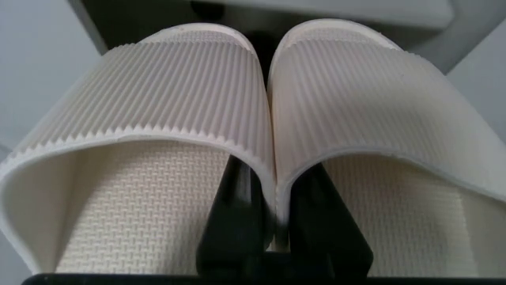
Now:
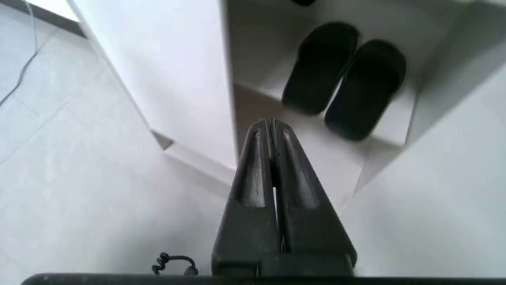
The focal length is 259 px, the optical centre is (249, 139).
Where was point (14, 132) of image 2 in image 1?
out of view
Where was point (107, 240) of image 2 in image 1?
out of view
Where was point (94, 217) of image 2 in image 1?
out of view
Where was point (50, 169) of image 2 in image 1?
out of view
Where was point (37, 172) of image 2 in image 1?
out of view
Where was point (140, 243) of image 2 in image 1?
out of view
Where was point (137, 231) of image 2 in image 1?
out of view
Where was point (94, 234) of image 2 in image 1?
out of view
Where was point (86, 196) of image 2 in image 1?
out of view
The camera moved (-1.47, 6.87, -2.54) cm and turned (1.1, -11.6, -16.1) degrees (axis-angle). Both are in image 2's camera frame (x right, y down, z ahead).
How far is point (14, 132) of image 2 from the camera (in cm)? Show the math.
Same point in image 1: out of view, so can't triangulate
Depth ≈ 92.6 cm
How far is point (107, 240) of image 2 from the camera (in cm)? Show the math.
Same point in image 1: out of view, so can't triangulate
Depth ≈ 73.7 cm
